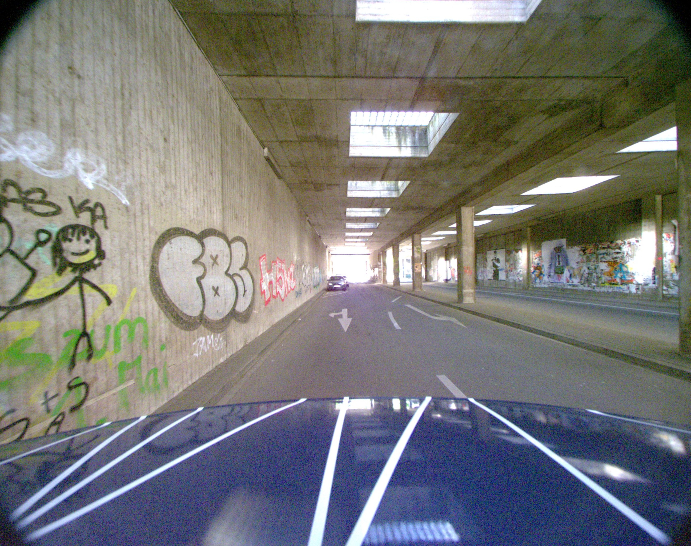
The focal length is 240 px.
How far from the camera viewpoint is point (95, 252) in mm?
2095

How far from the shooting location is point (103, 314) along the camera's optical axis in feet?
7.09

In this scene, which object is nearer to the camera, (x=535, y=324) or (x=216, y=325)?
(x=216, y=325)

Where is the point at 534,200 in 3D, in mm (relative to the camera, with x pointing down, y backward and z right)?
(-3518, -11341, 8754)

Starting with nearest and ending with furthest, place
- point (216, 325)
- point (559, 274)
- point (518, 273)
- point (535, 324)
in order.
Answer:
point (216, 325), point (535, 324), point (559, 274), point (518, 273)

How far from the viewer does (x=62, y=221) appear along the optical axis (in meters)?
1.86

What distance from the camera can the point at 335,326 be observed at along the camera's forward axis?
777cm

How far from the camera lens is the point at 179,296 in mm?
3140

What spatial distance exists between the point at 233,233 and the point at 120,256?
2.48 metres

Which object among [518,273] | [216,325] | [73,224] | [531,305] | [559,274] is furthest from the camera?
[518,273]

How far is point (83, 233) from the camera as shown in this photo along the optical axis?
6.54 ft

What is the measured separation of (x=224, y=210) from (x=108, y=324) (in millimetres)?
2702

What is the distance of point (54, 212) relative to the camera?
70.9 inches

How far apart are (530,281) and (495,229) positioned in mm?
4926

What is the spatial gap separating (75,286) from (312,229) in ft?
48.6

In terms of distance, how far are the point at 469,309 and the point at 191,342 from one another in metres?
9.32

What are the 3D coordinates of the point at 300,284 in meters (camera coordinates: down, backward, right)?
(0.41, -11.81, -2.25)

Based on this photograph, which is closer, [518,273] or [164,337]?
[164,337]

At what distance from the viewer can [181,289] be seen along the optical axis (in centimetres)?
318

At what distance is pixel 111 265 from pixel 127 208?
23.4 inches

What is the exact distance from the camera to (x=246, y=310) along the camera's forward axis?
5215mm

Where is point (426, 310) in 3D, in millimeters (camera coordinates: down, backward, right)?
(1467, -10280, 3393)

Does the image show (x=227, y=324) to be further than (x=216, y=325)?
Yes
